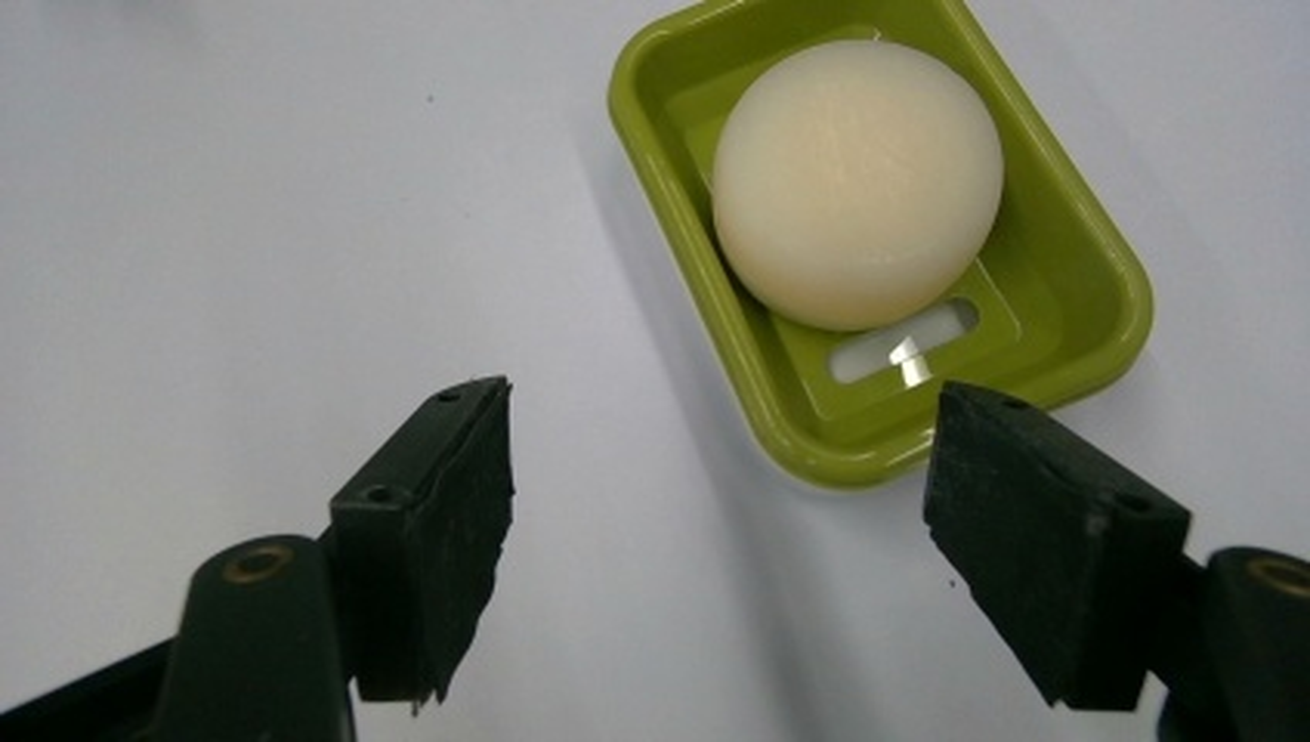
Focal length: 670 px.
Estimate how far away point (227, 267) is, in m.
0.211
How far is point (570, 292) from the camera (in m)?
0.197
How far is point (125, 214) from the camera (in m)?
0.220
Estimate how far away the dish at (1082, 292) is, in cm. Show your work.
Real size ≈ 9.5 cm
Opposite edges: (689, 291), (1049, 128)
Size in pixels = √((1049 - 689)² + (291 - 128)²) = 395 px
Depth = focal length × real size / size in pixels = 670 × 9.5 / 395 = 16.1 cm
